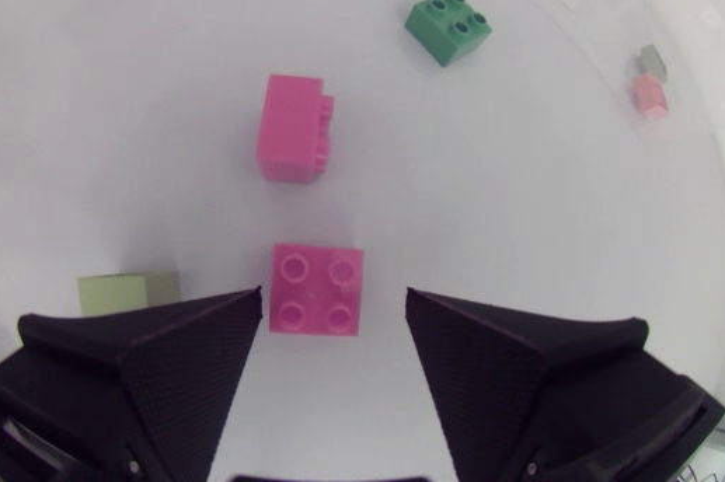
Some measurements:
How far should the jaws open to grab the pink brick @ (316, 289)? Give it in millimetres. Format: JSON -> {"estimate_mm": 31}
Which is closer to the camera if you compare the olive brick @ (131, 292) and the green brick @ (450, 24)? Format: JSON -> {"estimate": "olive brick"}
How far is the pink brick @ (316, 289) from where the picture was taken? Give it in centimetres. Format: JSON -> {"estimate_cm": 10.6}
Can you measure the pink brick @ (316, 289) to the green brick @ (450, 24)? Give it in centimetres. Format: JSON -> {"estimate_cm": 13.2}
